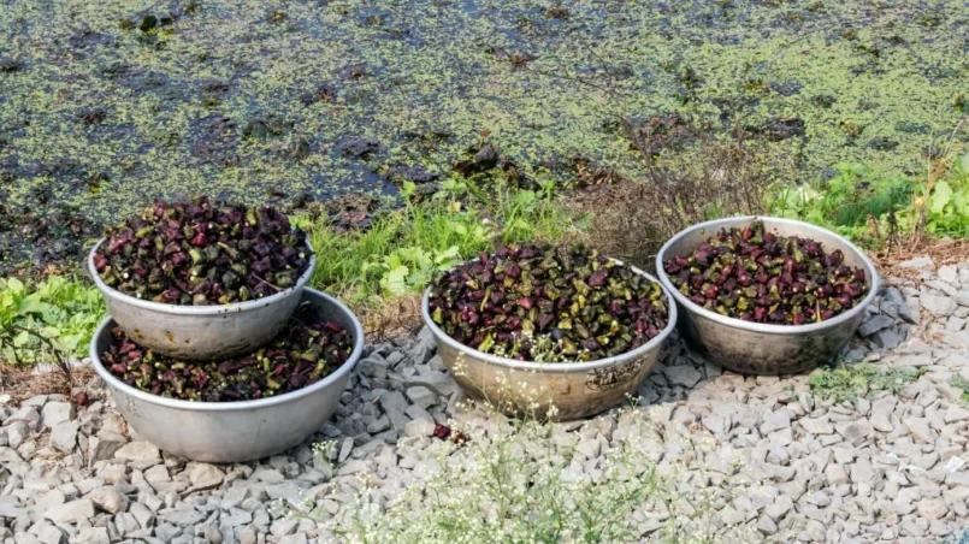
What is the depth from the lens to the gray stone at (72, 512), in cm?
371.7
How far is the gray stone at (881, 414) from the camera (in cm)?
418.0
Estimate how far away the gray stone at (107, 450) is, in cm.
399.8
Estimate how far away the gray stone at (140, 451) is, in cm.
399.0
